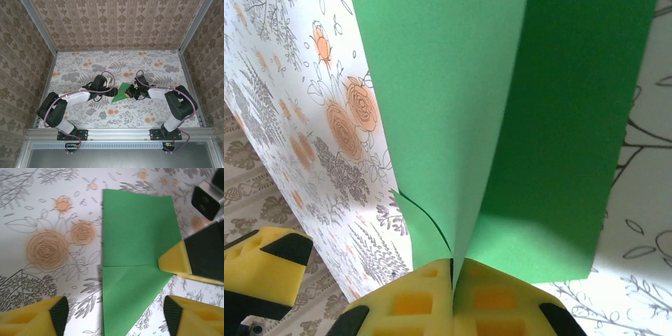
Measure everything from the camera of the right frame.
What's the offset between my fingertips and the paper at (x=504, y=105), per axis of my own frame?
Head 14 mm right, 55 mm up and 7 mm forward.
